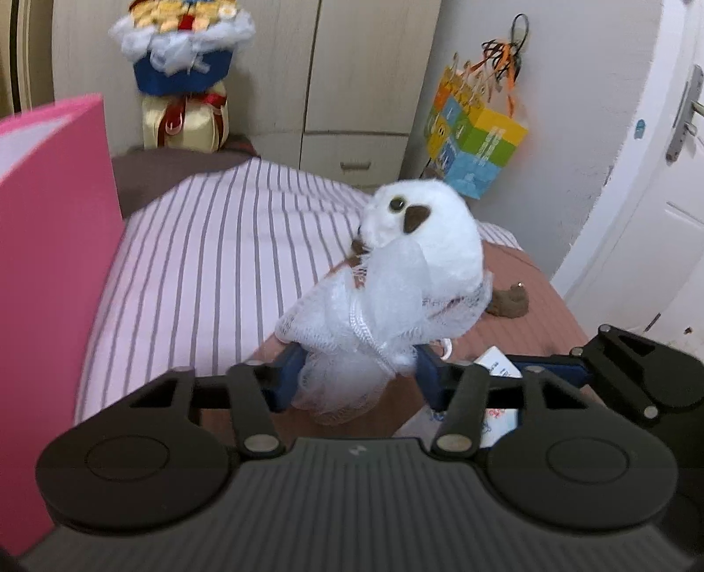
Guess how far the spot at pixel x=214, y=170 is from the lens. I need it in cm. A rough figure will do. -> Close to 31 centimetres.
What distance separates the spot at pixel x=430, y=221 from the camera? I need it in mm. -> I'd estimate 180 millimetres.
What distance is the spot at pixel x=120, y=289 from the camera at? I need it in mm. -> Roughly 168 millimetres from the viewpoint.
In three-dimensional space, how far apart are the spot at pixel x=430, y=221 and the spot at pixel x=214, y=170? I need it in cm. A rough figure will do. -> Close to 24 centimetres.
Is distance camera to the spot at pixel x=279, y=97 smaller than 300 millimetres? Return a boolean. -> false
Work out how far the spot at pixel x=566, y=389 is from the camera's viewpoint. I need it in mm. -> The camera is 74 millimetres from the spot at pixel x=566, y=389.
